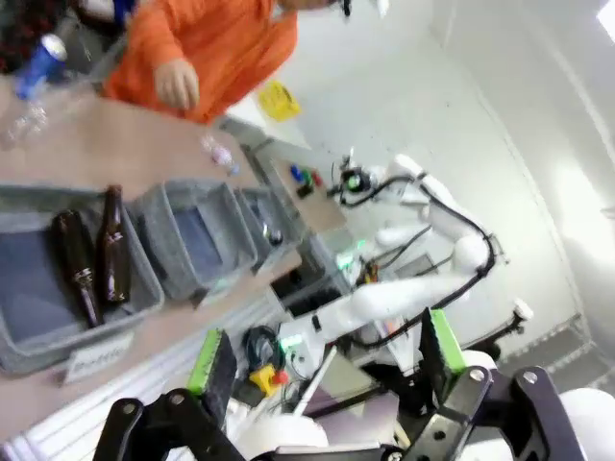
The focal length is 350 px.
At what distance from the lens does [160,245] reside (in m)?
0.58

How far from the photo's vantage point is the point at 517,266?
10.906 ft

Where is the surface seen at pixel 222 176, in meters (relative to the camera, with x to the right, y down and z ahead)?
(-0.275, -0.193, 1.085)

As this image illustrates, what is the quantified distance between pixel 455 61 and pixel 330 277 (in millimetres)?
2672

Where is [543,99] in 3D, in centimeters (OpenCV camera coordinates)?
(171.0, -99.7, 198.7)

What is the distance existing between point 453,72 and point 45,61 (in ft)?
11.90

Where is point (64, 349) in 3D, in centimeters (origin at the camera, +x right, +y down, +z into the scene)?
(-29.4, 13.6, 33.4)

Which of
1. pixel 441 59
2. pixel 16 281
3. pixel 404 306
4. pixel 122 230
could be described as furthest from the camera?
pixel 441 59

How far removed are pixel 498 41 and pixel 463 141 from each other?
1321mm

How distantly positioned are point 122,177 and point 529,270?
12.760 ft

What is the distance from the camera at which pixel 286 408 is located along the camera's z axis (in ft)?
3.15

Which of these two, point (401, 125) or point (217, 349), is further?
point (401, 125)

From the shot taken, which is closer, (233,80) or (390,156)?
(233,80)

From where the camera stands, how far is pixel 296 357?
1084 mm

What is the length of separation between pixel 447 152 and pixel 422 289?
2814mm

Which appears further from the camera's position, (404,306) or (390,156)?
(390,156)

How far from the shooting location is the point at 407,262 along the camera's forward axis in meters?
2.67

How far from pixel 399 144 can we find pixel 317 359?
288.7 cm

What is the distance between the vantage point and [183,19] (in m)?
0.74

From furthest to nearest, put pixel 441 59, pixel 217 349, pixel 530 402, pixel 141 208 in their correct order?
pixel 441 59 > pixel 141 208 > pixel 217 349 > pixel 530 402

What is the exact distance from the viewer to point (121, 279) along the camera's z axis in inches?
18.85

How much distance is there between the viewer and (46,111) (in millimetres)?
450

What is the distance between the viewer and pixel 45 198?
1.355 ft
